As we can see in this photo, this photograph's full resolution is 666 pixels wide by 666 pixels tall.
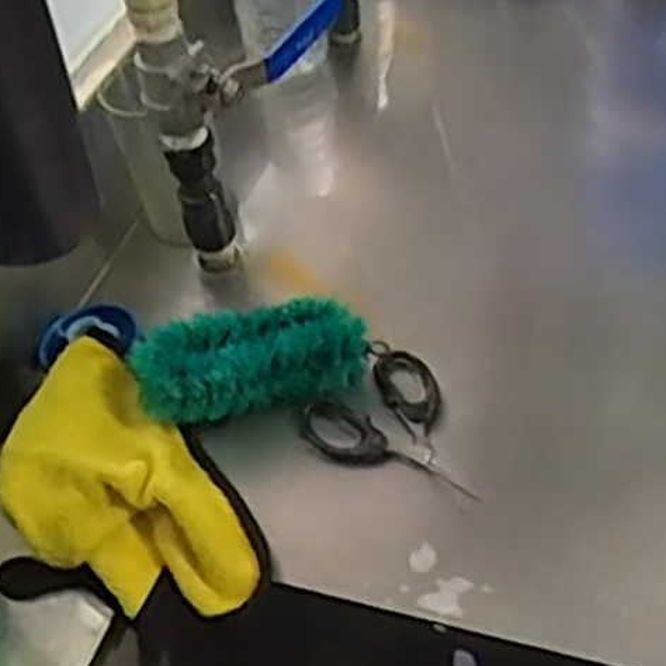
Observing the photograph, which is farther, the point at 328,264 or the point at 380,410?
the point at 328,264

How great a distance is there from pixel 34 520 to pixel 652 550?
0.995 ft

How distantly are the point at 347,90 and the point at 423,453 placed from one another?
38.8cm

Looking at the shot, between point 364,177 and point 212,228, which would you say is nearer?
point 212,228

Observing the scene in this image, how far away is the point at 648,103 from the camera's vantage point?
0.933m

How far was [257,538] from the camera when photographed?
548mm

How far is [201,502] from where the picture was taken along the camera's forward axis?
54.8 centimetres

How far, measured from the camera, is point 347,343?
593mm

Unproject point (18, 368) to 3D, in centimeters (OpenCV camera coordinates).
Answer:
(-17.2, 1.9, 61.9)

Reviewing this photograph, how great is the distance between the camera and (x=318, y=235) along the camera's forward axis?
0.947 m

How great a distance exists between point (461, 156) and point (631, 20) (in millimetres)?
226

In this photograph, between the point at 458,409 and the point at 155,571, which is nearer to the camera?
the point at 155,571

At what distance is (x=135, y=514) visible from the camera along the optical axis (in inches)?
21.73

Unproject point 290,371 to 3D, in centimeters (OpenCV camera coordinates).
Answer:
(-2.3, 2.1, 59.5)

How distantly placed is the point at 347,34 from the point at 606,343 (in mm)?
356

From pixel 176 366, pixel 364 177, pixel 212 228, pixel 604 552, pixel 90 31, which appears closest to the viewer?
pixel 604 552

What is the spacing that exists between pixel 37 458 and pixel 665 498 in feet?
1.043

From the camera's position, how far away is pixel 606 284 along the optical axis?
0.685 m

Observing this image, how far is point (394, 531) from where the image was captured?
1.800 ft

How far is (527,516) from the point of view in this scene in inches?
21.35

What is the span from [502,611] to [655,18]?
584 millimetres

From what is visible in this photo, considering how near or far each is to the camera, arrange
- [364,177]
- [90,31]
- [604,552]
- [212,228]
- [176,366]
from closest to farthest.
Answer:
[604,552] → [176,366] → [212,228] → [90,31] → [364,177]

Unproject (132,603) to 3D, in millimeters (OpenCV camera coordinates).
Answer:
(-94, 128, 535)
